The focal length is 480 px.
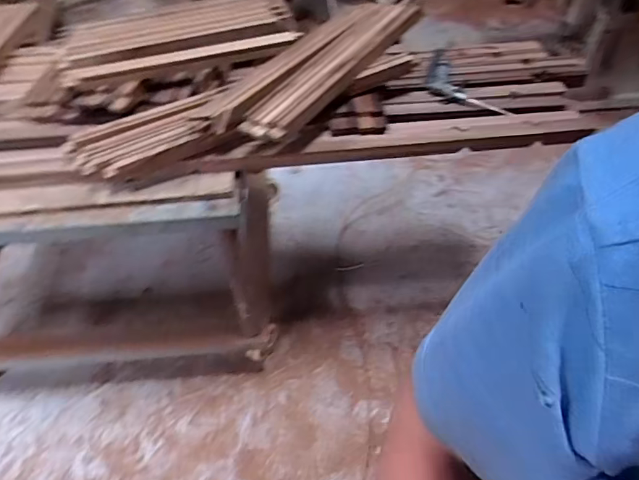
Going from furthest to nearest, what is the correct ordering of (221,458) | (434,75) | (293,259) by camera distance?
1. (293,259)
2. (221,458)
3. (434,75)

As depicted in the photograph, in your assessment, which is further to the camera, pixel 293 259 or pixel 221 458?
pixel 293 259

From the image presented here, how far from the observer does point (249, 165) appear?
0.983 m

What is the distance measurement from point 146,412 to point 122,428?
7.6cm

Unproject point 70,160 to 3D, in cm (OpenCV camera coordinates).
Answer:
(-50.3, -16.0, 97.2)

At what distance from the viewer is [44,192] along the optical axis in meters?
0.979

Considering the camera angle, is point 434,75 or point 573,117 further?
point 434,75

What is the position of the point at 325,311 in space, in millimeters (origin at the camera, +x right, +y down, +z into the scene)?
(20, 239, 1617)

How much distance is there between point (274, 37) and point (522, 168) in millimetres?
1277

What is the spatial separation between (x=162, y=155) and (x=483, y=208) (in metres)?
1.323

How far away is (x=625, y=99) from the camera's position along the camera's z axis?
6.753ft

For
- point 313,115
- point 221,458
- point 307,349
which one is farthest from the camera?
point 307,349

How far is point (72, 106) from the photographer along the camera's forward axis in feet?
3.415

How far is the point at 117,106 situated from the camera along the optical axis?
1026 mm

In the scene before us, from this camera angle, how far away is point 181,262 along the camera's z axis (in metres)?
1.842

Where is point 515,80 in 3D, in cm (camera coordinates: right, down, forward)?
(44.2, -35.9, 108.7)

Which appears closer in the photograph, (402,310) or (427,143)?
(427,143)

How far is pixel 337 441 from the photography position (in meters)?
1.336

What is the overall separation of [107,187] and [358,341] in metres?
0.915

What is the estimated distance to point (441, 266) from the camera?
1715mm

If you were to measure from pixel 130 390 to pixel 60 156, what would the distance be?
0.815 metres

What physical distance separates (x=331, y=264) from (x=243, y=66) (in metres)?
0.840

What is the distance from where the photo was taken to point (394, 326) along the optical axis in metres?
1.584
